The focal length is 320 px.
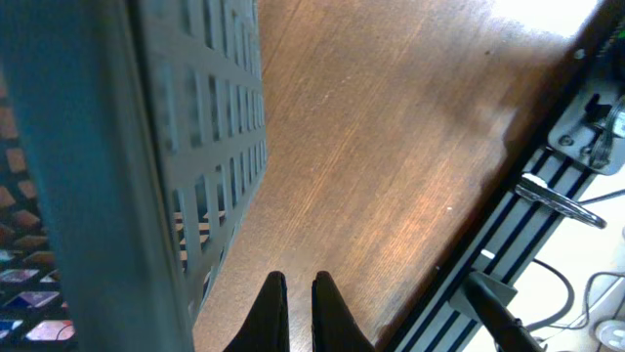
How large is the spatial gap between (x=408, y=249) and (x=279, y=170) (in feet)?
0.515

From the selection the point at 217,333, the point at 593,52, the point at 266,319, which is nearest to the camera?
the point at 266,319

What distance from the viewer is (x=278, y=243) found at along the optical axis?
13.42 inches

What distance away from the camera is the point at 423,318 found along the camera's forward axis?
0.326m

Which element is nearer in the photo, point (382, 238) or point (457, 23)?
point (457, 23)

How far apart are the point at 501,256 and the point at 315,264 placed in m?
0.184

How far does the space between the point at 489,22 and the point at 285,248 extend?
0.293m

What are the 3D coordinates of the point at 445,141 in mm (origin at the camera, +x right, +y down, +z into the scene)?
(128, -34, 306)

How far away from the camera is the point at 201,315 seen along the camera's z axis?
0.367 metres

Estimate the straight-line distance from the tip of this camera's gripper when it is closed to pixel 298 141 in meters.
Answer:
0.233

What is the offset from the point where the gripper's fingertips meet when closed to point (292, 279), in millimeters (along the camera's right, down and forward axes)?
(-22, 79, 253)

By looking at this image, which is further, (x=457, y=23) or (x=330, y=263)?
(x=330, y=263)

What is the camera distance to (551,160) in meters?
0.283

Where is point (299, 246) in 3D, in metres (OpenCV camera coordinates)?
(-0.015, 0.075, 0.340)

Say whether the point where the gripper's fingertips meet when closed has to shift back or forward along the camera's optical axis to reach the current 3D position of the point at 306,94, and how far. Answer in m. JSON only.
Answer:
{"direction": "forward", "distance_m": 0.212}

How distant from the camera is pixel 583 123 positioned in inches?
10.50

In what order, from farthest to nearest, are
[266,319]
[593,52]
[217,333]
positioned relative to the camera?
1. [217,333]
2. [593,52]
3. [266,319]

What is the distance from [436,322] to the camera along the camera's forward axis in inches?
12.84

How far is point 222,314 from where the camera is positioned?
1.195 feet

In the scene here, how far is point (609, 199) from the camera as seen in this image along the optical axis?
30.3 centimetres

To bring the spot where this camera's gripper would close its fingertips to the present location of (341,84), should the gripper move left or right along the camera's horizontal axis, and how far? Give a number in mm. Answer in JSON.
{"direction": "right", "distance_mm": 27}

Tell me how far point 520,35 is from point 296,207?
0.264 meters

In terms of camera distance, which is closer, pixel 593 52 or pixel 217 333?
pixel 593 52

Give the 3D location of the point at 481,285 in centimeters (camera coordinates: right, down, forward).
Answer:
(16.1, 10.3, 30.1)

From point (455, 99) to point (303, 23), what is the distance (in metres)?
0.159

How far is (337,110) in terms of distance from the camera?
12.14 inches

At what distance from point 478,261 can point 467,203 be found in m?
0.057
